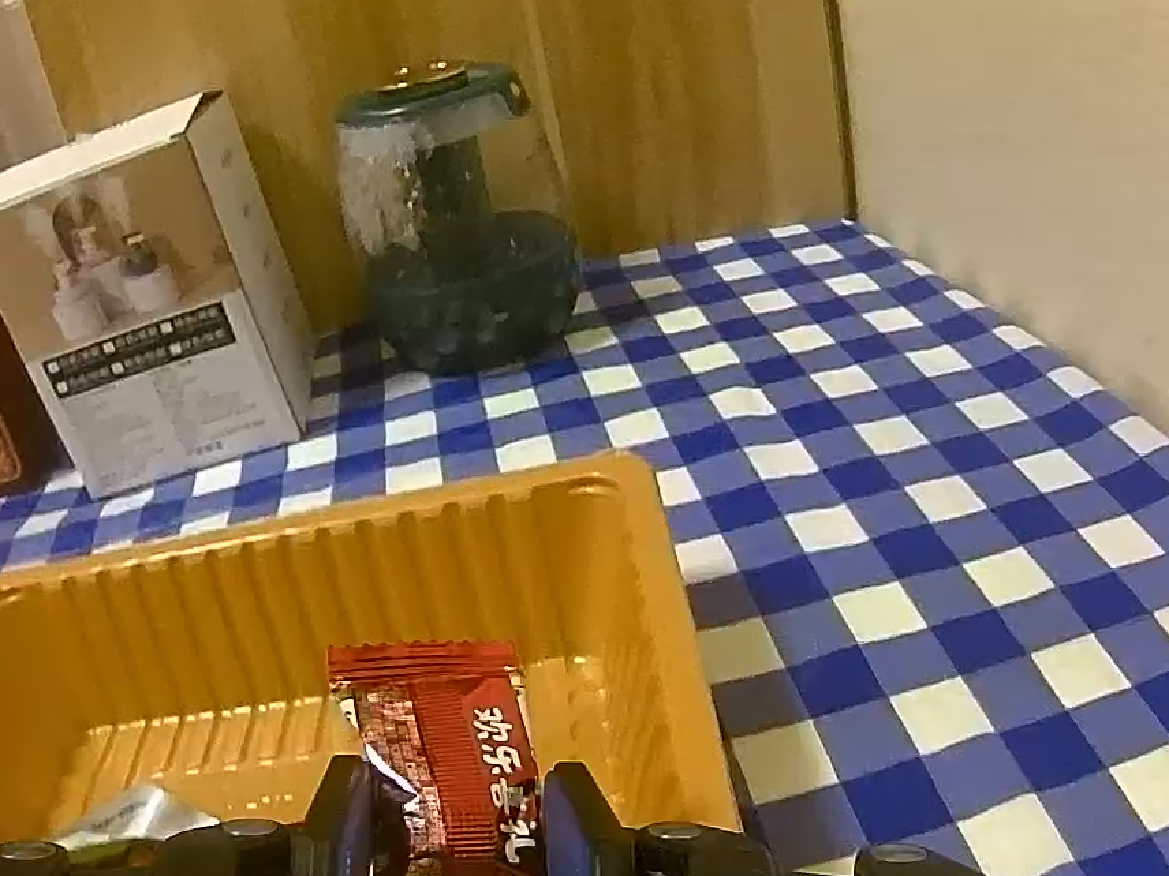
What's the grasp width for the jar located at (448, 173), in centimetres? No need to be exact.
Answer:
12 centimetres
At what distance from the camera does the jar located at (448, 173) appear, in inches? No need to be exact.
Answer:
20 inches
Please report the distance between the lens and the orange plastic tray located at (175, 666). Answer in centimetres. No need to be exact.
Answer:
38 centimetres
